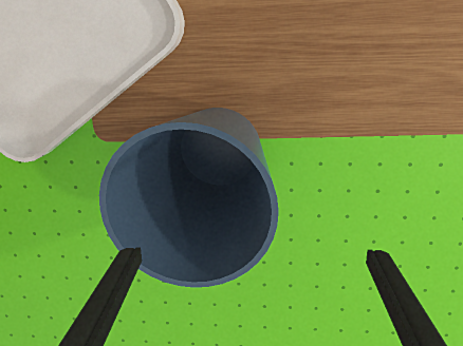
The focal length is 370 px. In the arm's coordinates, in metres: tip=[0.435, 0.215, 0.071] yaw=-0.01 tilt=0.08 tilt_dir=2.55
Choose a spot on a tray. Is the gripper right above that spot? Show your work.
Tray: at (51, 27)
Going straight down, the gripper lands at: (262, 176)
Gap right in the image ≈ -0.137 m
Gap up in the image ≈ 0.062 m
Image right, in the arm's axes = (cos(yaw), sin(yaw)) = (cos(-0.01), sin(-0.01)) = (1.000, -0.010)
Image up, in the arm's axes = (-sin(yaw), cos(yaw)) = (0.010, 1.000)
Move = gap right · image right + gap up · image up = -0.137 · (1.000, -0.010) + 0.062 · (0.010, 1.000) = (-0.136, 0.063) m
Target = tip + move = (0.435, 0.215) + (-0.136, 0.063) = (0.299, 0.278) m
Distance to move = √((-0.136)² + 0.063²) = 0.150 m
Lined up (within 0.02 m)? 0.150 ≥ 0.02, so no
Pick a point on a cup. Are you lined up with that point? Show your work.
Cup: at (191, 198)
Going straight down, the gripper lands at: (262, 176)
Gap right in the image ≈ -0.046 m
Gap up in the image ≈ -0.040 m
Image right, in the arm's axes = (cos(yaw), sin(yaw)) = (cos(-0.01), sin(-0.01)) = (1.000, -0.010)
Image up, in the arm's axes = (-sin(yaw), cos(yaw)) = (0.010, 1.000)
Move = gap right · image right + gap up · image up = -0.046 · (1.000, -0.010) + (-0.040) · (0.010, 1.000) = (-0.046, -0.040) m
Target = tip + move = (0.435, 0.215) + (-0.046, -0.040) = (0.389, 0.175) m
Distance to move = √((-0.046)² + (-0.040)²) = 0.061 m
Lined up (within 0.02 m)? 0.061 ≥ 0.02, so no
